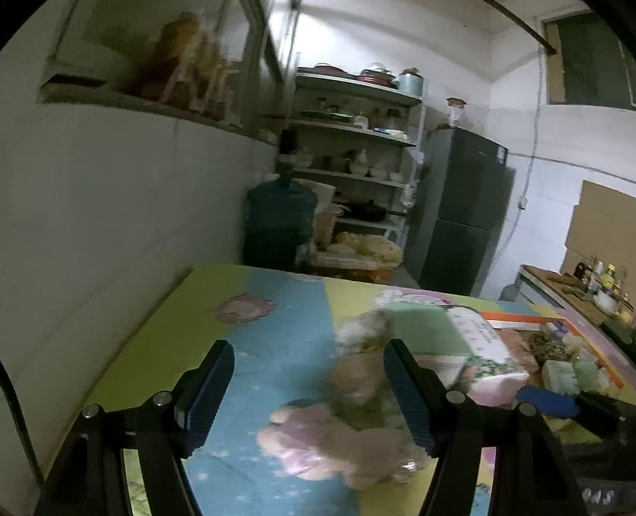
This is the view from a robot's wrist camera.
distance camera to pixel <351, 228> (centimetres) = 211.3
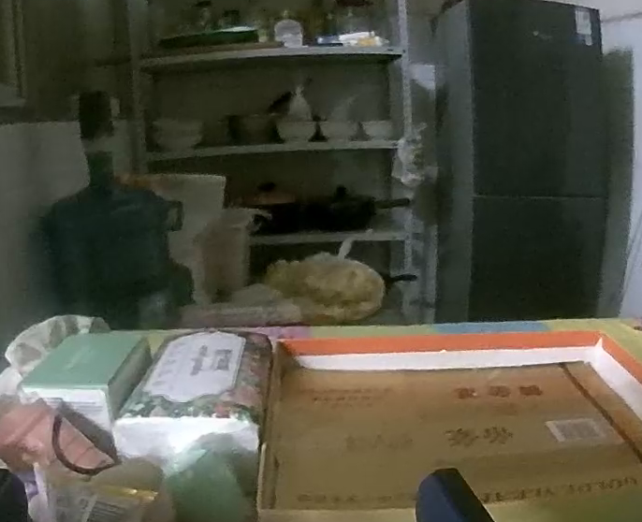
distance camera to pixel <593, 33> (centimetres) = 181.4
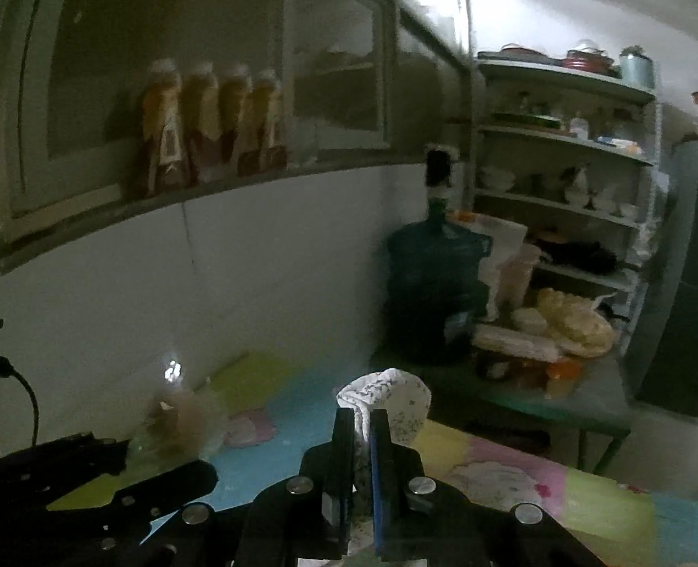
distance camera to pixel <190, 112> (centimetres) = 36.7
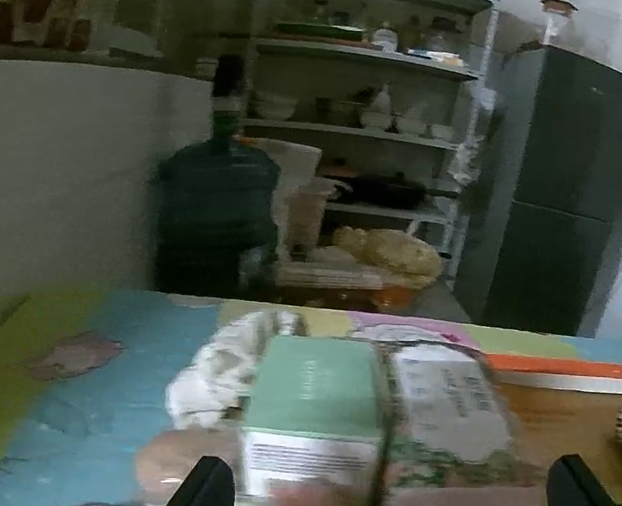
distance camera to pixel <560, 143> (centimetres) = 168.5
